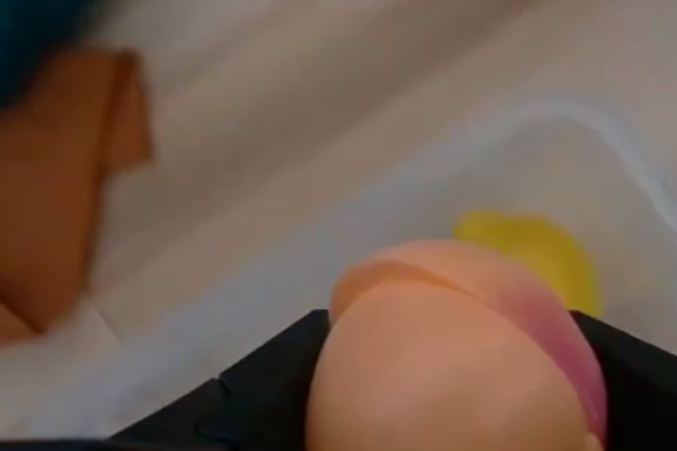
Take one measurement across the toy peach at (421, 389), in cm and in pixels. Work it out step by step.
True size ≈ 4.2 cm
Edges: (313, 389), (602, 389)
Size in the image = 602 - 313 = 289 px
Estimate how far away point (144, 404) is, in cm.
19.2
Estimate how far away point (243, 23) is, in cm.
19.9
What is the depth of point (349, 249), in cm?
19.6
